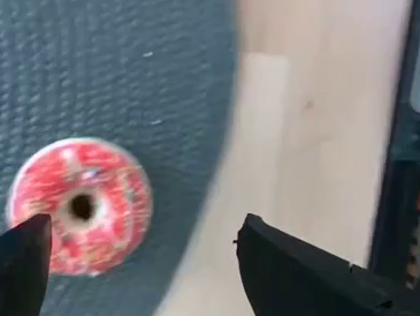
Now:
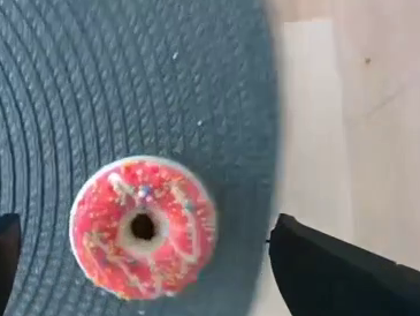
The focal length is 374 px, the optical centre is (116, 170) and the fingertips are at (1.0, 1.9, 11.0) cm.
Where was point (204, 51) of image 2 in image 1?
[176, 57]
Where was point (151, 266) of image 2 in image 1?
[82, 244]
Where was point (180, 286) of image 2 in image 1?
[104, 268]
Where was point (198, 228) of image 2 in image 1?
[133, 218]
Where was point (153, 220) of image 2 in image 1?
[92, 202]
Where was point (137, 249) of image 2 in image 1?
[73, 226]
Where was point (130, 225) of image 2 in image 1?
[71, 202]
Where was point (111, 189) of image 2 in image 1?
[60, 164]
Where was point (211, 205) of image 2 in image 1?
[150, 199]
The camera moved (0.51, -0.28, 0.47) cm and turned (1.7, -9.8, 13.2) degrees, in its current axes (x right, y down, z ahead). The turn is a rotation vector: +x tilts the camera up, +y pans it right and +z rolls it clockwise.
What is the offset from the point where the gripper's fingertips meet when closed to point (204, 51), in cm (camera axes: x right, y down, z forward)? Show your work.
In image 1: (176, 57)
Lens distortion: small
With the camera's turn undone = (176, 57) rotated by (-1.7, 9.8, -13.2) degrees = (215, 47)
Disparity in x = 215 - 204 = 11 px
Pixels from centre = 215 - 116 = 99 px
Depth = (focal length × move right - pixels from centre × move ahead) / disparity = (374 × 0.51 - 99 × 0.47) / 11 = (190.74 - 46.53) / 11 = 144.21 / 11 = 13.1 cm
Right of the camera = (x - centre x) × depth / focal length = (204 - 116) × 13.1 / 374 = 3.1 cm
Down from the camera = (y - centre y) × depth / focal length = (51 - 170) × 13.1 / 374 = -4.2 cm
From the fingertips = (right, down, depth) - fingertips = (3.1, -4.2, 13.1) - (1.0, 1.9, 11.0) = (2.1, -6.1, 2.1) cm
Between the fingers? no
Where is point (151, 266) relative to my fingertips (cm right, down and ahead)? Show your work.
In image 1: (82, 244)
Lens distortion: small
With the camera's turn undone = (82, 244) rotated by (-1.7, 9.8, -13.2) degrees = (165, 254)
Disparity in x = 165 - 151 = 14 px
Pixels from centre = 165 - 116 = 49 px
Depth = (focal length × move right - pixels from centre × move ahead) / disparity = (374 × 0.51 - 49 × 0.47) / 14 = (190.74 - 23.03) / 14 = 167.71 / 14 = 12.0 cm
Right of the camera = (x - centre x) × depth / focal length = (151 - 116) × 12.0 / 374 = 1.1 cm
Down from the camera = (y - centre y) × depth / focal length = (266 - 170) × 12.0 / 374 = 3.1 cm
From the fingertips = (right, down, depth) - fingertips = (1.1, 3.1, 12.0) - (1.0, 1.9, 11.0) = (0.1, 1.2, 1.0) cm
Between the fingers? maybe
